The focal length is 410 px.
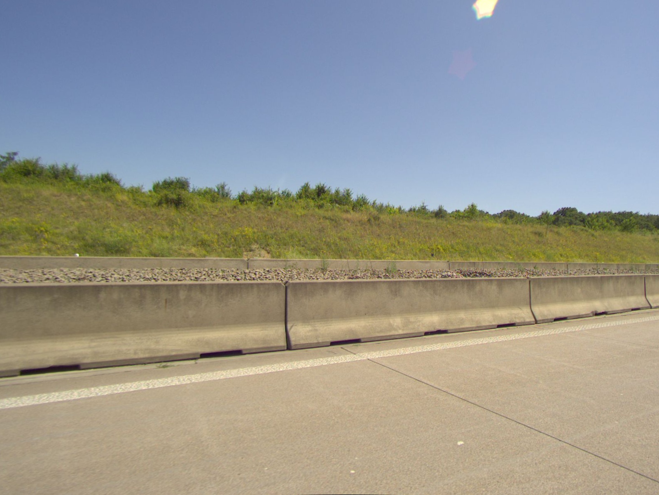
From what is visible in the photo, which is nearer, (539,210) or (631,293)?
(631,293)

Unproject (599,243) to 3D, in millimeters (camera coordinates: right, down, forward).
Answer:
(41671, -661, 60791)

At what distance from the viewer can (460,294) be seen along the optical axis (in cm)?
825

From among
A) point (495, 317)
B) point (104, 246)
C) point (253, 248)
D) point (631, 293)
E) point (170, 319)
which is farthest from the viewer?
point (253, 248)

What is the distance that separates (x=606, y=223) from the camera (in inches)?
2813

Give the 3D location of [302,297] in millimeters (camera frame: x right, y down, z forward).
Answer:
(-427, 779, 6577)

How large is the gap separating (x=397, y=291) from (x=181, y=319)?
375 cm

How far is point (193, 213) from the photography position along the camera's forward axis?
3229cm

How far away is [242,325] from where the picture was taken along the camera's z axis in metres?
6.15

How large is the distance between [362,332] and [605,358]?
369 cm

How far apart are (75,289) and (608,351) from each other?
7750mm

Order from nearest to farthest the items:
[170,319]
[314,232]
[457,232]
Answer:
1. [170,319]
2. [314,232]
3. [457,232]

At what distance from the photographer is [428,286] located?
784cm

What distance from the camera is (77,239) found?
2603 centimetres

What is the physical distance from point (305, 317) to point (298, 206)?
1280 inches

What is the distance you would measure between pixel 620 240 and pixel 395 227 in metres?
48.9

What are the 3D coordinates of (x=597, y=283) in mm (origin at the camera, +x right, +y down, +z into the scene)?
(7426, 951, 10896)

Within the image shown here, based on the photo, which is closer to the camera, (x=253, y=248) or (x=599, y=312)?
(x=599, y=312)

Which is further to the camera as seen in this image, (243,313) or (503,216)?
(503,216)

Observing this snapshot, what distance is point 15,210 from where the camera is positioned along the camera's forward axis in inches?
1049

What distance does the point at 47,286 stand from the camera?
5169mm

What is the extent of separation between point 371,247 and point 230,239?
40.4ft

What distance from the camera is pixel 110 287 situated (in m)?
5.46
